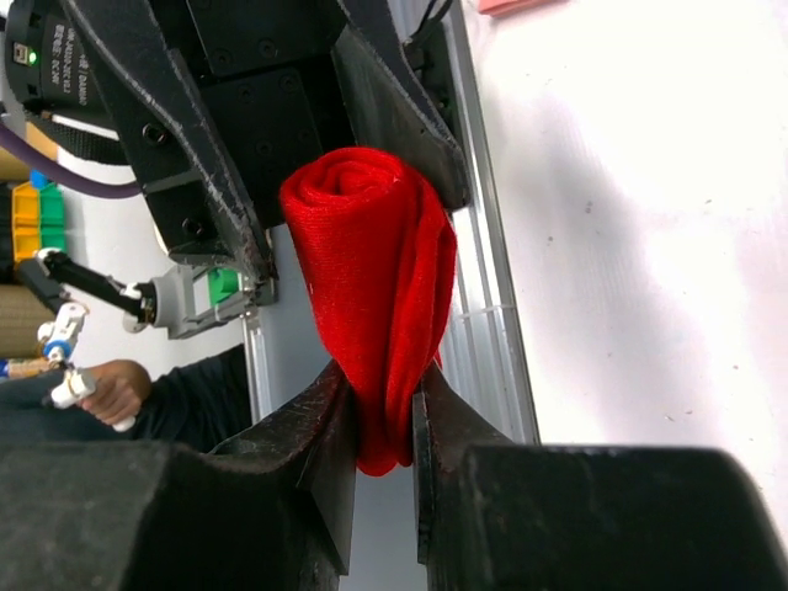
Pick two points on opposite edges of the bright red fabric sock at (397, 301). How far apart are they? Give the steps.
True size: about 3.2 cm
Endpoints: (316, 325), (453, 286)
Size in the image = sqrt((453 - 316)^2 + (325 - 286)^2) = 142 px
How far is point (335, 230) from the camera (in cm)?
9.7
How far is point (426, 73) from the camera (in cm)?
49.4
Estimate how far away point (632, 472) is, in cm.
3.3
